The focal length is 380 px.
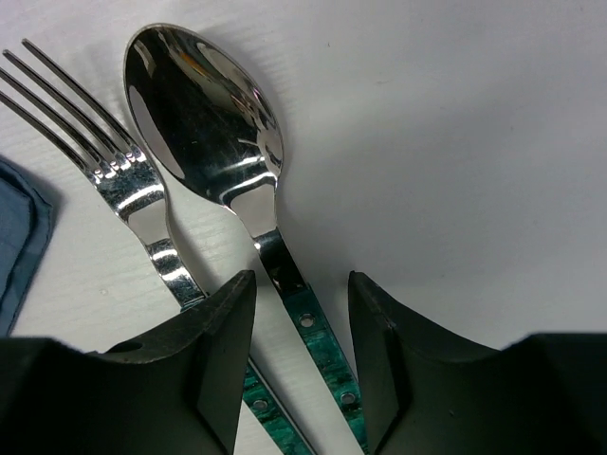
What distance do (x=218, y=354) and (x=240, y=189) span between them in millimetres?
59

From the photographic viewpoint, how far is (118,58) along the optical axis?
4.77 inches

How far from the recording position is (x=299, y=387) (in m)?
0.173

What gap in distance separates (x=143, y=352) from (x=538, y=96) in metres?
0.141

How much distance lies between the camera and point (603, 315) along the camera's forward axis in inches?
6.25

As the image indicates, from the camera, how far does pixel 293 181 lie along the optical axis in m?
0.137

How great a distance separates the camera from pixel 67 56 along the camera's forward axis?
0.121m

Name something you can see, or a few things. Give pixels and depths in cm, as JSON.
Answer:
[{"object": "spoon", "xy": [204, 114], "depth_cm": 11.5}, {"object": "mat", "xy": [17, 232], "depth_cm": 14.1}, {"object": "table", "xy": [455, 142], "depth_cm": 13.2}]

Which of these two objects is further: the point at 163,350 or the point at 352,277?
the point at 352,277

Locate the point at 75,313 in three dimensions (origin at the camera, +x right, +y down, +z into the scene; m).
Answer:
(-0.096, 0.037, 0.159)

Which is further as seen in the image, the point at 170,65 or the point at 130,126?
the point at 130,126

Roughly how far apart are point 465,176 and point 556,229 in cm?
4.5

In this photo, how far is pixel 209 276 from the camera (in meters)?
0.151

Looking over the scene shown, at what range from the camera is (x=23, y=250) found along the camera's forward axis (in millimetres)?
145

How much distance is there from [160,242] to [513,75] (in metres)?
0.138

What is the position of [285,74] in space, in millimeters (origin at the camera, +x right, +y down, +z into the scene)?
(-5, -50, 123)

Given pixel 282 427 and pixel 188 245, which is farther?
pixel 282 427

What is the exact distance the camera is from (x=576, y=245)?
0.147 metres
